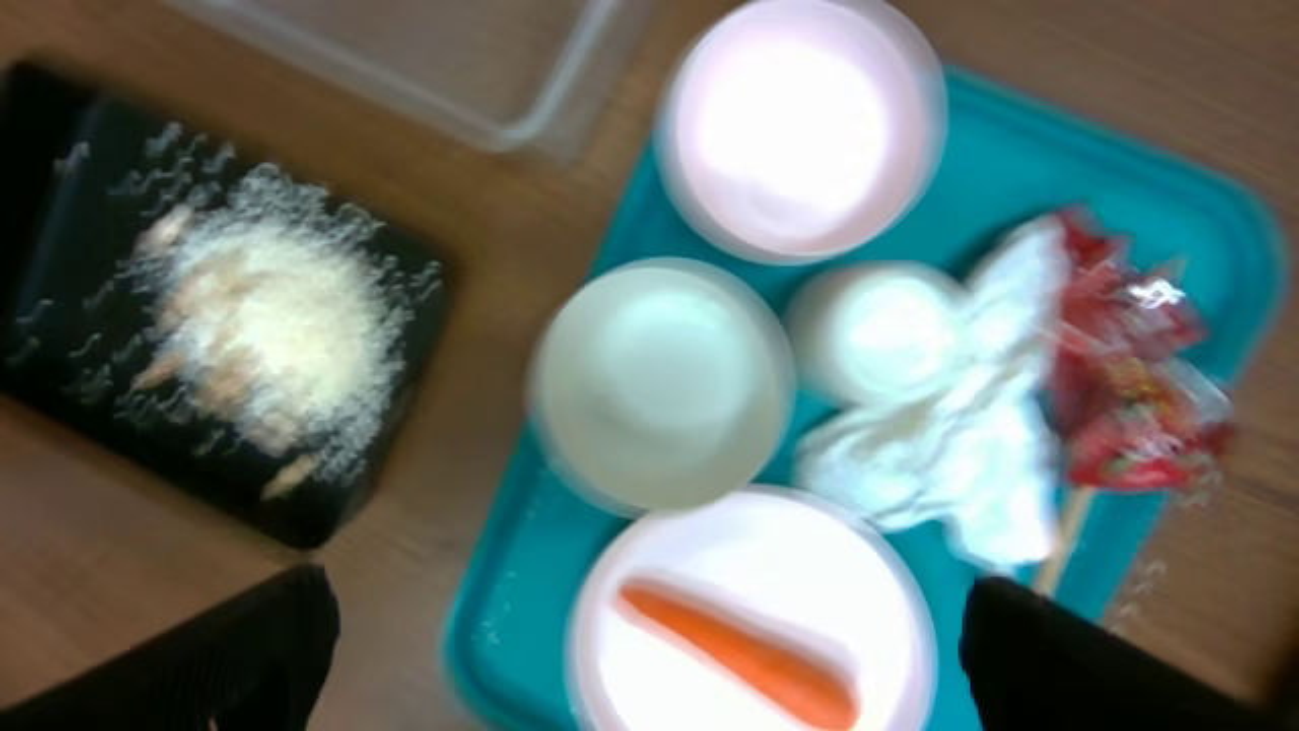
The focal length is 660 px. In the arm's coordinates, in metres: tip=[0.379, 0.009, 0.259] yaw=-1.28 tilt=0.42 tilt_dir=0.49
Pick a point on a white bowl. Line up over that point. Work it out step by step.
White bowl: at (664, 362)
Spot straight below the gripper: (693, 408)
Gap right in the image ≈ -0.015 m
Gap up in the image ≈ 0.024 m
Image right, in the arm's axes = (cos(yaw), sin(yaw)) = (cos(-1.28), sin(-1.28)) = (0.287, -0.958)
Image up, in the arm's axes = (-sin(yaw), cos(yaw)) = (0.958, 0.287)
Move = gap right · image right + gap up · image up = -0.015 · (0.287, -0.958) + 0.024 · (0.958, 0.287) = (0.019, 0.021) m
Target = tip + move = (0.379, 0.009) + (0.019, 0.021) = (0.398, 0.030) m
Length of the move = √(0.019² + 0.021²) = 0.028 m
Lined up already (within 0.02 m)? 0.028 ≥ 0.02, so no
